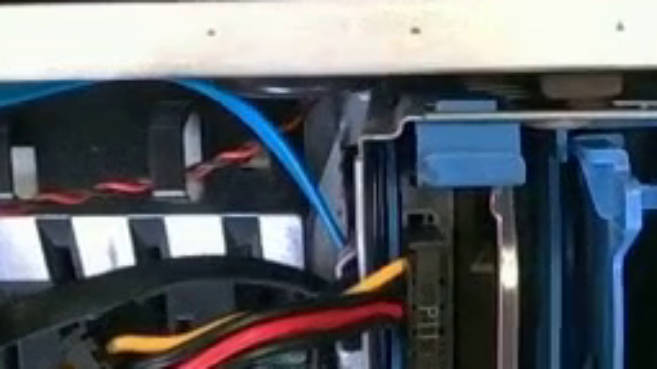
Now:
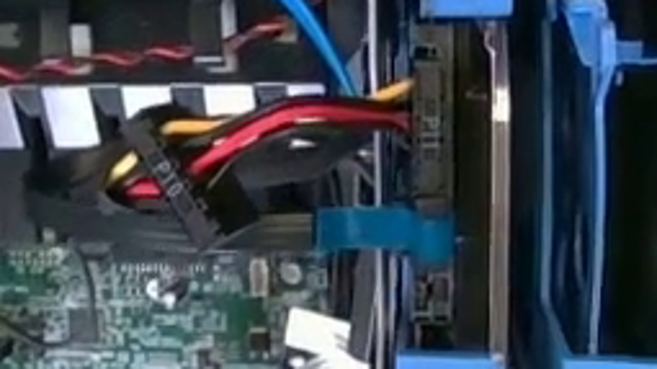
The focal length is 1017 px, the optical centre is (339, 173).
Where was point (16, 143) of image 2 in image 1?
out of view
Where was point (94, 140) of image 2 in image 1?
[41, 275]
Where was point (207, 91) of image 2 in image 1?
[169, 223]
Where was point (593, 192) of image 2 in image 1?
[611, 356]
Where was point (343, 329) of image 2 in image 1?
out of view
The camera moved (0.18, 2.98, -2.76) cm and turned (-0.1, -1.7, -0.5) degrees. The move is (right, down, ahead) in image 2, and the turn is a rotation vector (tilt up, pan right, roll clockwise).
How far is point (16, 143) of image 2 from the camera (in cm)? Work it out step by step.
Match in image 1: out of view, so can't triangulate
Estimated depth ~ 26.0 cm
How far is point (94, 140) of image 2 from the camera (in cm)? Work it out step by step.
Match in image 1: (41, 275)
Lens distortion: small
Corrected for the turn = (41, 275) rotated by (0.1, 1.7, 0.5) degrees = (73, 270)
Parallax in y = 270 - 140 = 130 px
Pixels from centre = 270 - 173 = 97 px
Depth = (focal length * move down - pixels from centre * move ahead) / parallax = (1017 * 2.98 - 97 * (-2.76)) / 130 = (3030.66 - (-267.72)) / 130 = 3298.38 / 130 = 25.4 cm
